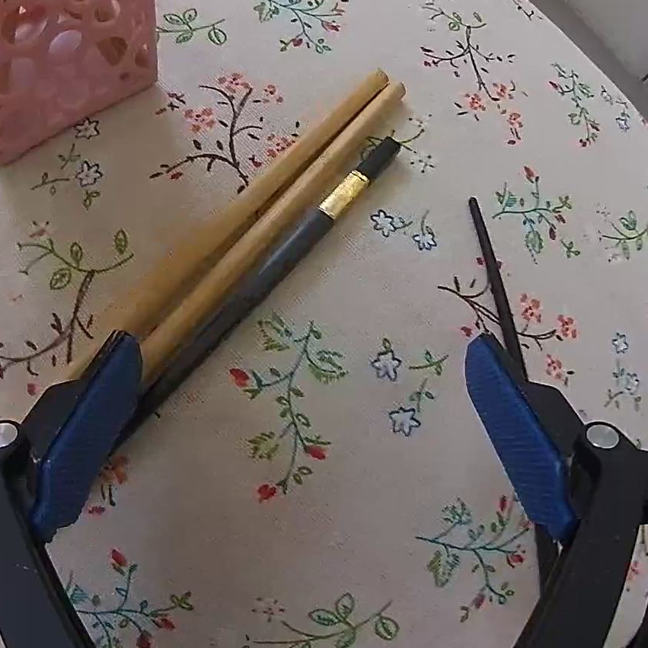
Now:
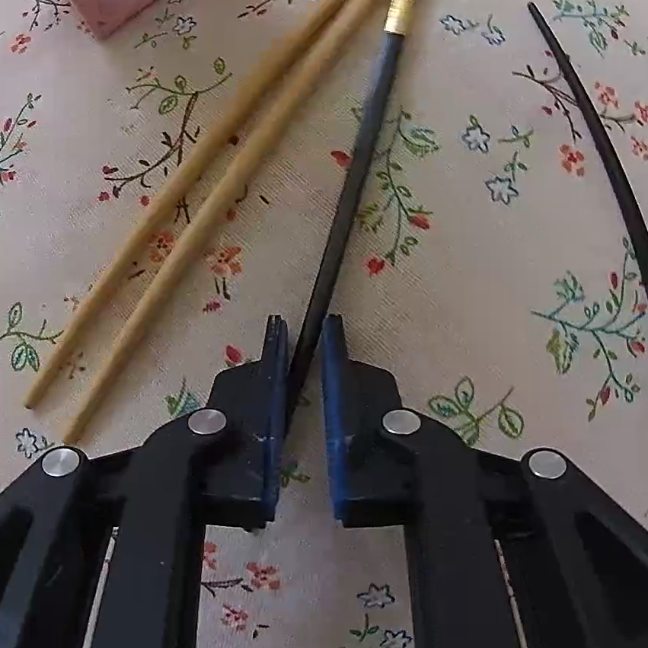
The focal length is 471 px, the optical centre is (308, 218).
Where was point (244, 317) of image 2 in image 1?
[128, 525]
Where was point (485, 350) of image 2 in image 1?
[367, 571]
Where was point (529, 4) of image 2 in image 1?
[471, 199]
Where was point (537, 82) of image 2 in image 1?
[462, 297]
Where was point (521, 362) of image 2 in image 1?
[401, 580]
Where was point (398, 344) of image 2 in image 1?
[283, 565]
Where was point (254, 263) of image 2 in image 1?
[141, 475]
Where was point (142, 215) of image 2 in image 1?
[27, 407]
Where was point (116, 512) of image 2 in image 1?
on the gripper
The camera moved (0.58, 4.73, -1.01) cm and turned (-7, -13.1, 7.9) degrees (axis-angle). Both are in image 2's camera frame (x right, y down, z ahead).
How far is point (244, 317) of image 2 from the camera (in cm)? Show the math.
Match in image 1: (128, 525)
Lens distortion: too large to triangulate
Depth ≈ 12.6 cm
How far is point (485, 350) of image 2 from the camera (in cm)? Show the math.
Match in image 1: (367, 571)
Lens distortion: too large to triangulate
Depth ≈ 12.1 cm
